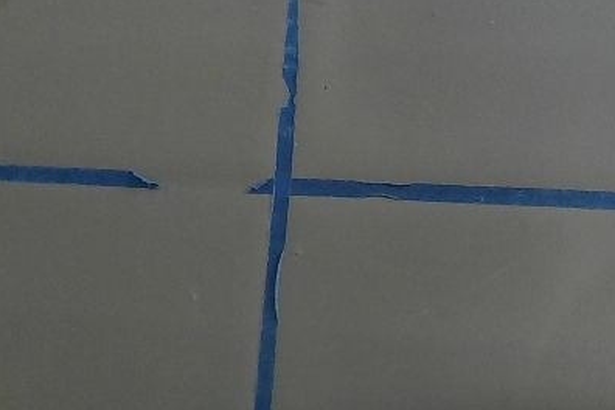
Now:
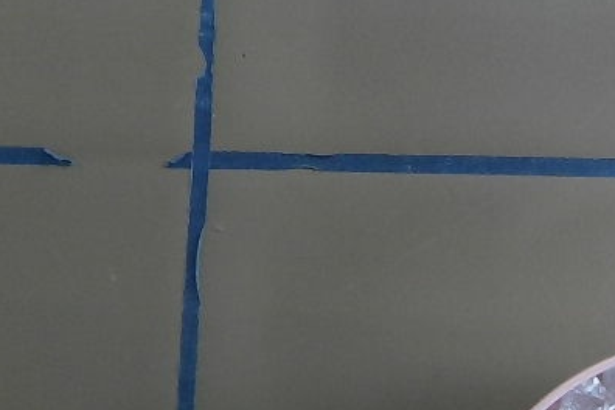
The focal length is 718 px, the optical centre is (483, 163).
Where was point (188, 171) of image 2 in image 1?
[270, 197]
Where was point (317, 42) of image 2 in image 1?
[396, 77]
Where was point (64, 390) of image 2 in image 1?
[145, 404]
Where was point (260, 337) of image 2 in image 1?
[334, 359]
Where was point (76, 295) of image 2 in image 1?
[159, 313]
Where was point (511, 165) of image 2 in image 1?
[581, 198]
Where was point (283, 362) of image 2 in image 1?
[356, 383]
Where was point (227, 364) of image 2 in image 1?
[302, 383]
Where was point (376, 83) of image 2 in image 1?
[452, 116]
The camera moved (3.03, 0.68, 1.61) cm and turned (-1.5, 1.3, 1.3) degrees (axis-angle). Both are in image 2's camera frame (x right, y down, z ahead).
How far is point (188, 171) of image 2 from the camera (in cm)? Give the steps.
In image 1: (270, 197)
Lens distortion: small
Without the rotation = (270, 197) rotated by (1.5, -1.3, -1.3) degrees = (253, 183)
Shift in x = 253 - 188 = 65 px
Pixels from centre = 253 - 483 = -230 px
Depth = (focal length * move right - pixels from centre * move ahead) / shift = (718 * 3.03 - (-230) * 1.61) / 65 = (2175.54 - (-370.3)) / 65 = 2545.84 / 65 = 39.2 cm
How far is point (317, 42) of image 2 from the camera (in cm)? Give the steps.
In image 1: (396, 77)
Lens distortion: small
Without the rotation = (396, 77) rotated by (1.5, -1.3, -1.3) degrees = (377, 60)
Shift in x = 377 - 317 = 60 px
Pixels from centre = 377 - 483 = -106 px
Depth = (focal length * move right - pixels from centre * move ahead) / shift = (718 * 3.03 - (-106) * 1.61) / 60 = (2175.54 - (-170.66)) / 60 = 2346.2 / 60 = 39.1 cm
